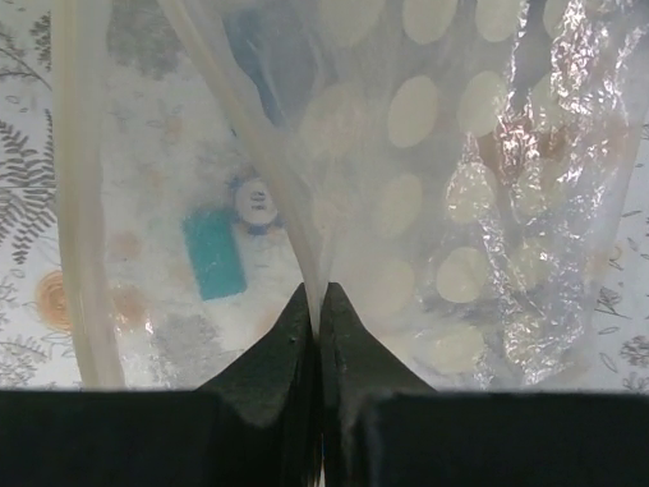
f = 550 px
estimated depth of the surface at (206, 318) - 33.9 centimeters.
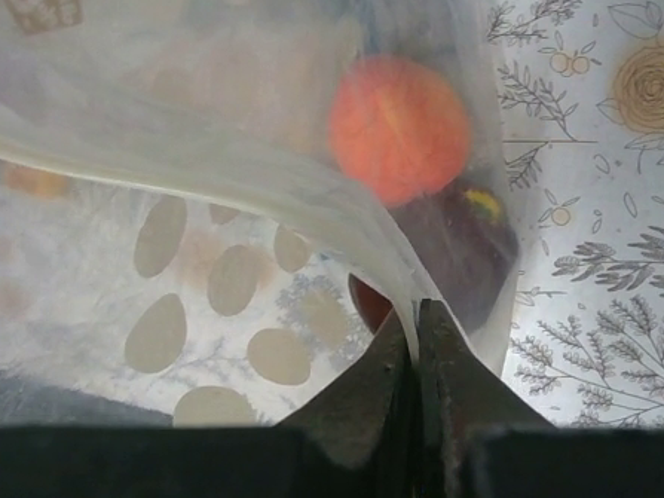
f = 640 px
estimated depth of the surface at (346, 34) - 29.6 centimeters.
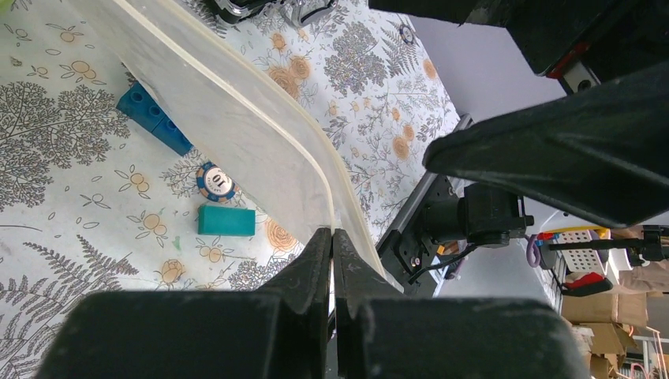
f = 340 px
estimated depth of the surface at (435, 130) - 62.0 centimeters.
